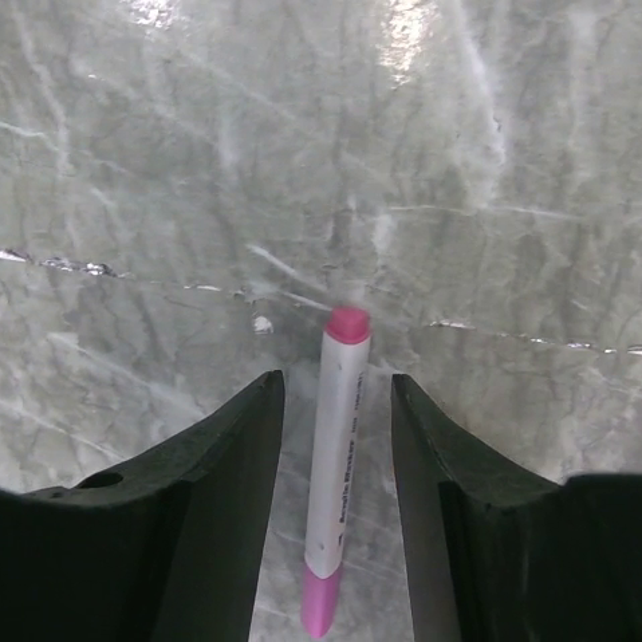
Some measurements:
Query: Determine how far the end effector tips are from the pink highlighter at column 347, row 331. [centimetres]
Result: 1.7
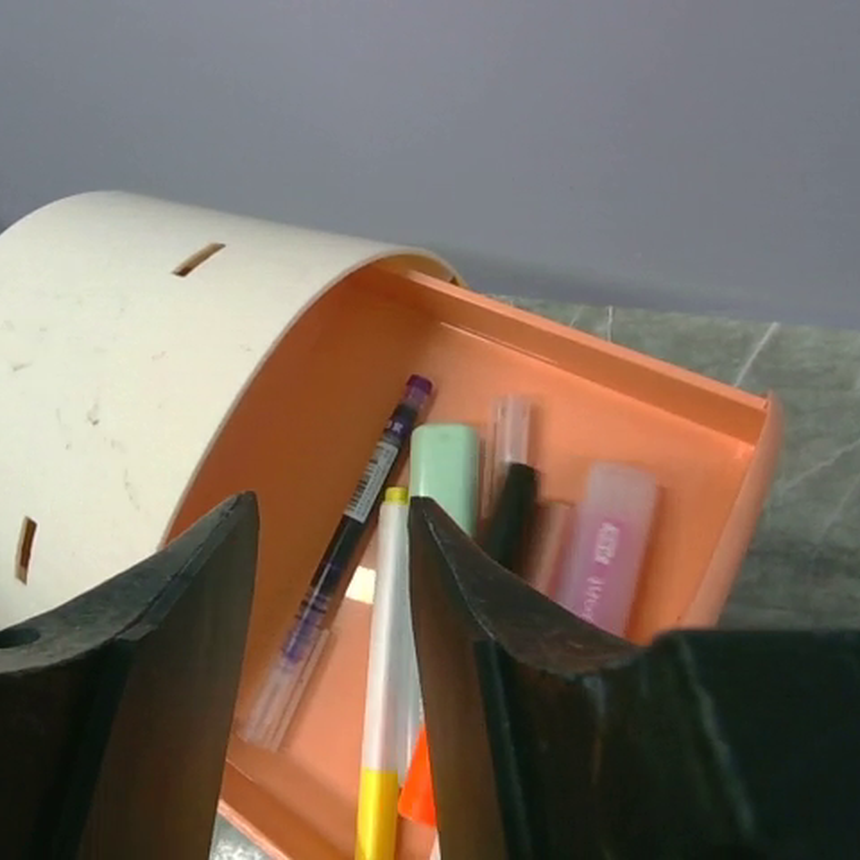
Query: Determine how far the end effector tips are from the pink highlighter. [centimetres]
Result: 11.7
